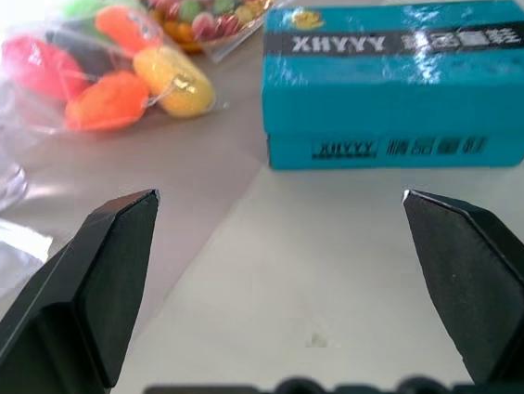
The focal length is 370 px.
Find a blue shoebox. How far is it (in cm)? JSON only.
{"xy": [436, 84], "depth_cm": 24.2}
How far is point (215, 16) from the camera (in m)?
0.458
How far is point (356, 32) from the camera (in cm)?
28.8
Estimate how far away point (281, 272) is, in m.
0.250
